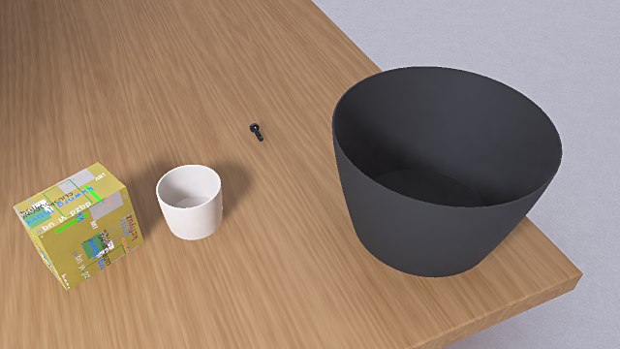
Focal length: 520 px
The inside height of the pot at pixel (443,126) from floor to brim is 12 cm.
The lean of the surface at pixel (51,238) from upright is 0°.
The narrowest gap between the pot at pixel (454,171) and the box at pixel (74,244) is 18 cm.
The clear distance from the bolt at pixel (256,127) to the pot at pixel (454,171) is 13 cm.
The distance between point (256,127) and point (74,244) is 26 cm.
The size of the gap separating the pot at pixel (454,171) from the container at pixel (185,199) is 11 cm.
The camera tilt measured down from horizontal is 43°.
